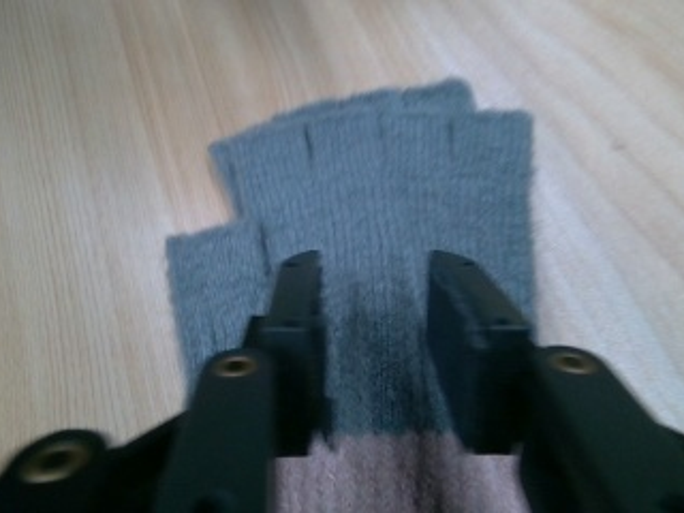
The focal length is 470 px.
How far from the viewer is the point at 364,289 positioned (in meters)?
0.13

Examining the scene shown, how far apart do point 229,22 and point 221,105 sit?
1.59 inches

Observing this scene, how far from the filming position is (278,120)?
0.553ft

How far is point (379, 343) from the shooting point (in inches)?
5.03

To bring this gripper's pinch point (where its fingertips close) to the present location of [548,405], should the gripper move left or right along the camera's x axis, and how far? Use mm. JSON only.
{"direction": "right", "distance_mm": 20}

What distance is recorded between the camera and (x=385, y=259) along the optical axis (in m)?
0.14

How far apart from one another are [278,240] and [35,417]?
99mm

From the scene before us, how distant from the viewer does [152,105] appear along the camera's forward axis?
0.18 meters

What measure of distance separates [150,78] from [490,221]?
5.65 inches

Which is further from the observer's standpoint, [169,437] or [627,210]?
[627,210]

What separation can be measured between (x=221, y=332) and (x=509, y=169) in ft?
0.35

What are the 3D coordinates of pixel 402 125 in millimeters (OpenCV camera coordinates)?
(21, -44, 157)

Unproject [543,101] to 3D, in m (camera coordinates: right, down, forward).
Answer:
(0.071, -0.054, 0.163)

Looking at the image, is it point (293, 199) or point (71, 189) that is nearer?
point (293, 199)

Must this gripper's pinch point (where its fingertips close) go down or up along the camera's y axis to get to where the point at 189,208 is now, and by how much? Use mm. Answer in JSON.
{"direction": "up", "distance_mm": 24}

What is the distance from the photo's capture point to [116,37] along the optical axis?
194mm

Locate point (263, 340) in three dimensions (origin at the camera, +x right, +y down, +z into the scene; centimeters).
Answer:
(-1.3, 1.4, 7.5)

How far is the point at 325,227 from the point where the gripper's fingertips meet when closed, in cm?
3.7

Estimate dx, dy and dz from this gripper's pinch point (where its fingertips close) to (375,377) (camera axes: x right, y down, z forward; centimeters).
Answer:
(0.2, 2.7, 1.5)

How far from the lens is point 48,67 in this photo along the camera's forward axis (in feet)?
0.64

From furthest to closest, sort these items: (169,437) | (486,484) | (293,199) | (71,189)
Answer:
(71,189) > (293,199) > (486,484) > (169,437)

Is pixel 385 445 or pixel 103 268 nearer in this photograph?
pixel 385 445

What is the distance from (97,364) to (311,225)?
0.09 metres

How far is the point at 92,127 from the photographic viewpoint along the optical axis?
0.18 meters

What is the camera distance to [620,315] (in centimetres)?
14.0

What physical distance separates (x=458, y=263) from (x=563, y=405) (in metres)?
0.04

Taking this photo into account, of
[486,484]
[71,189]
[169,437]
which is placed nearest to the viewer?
[169,437]
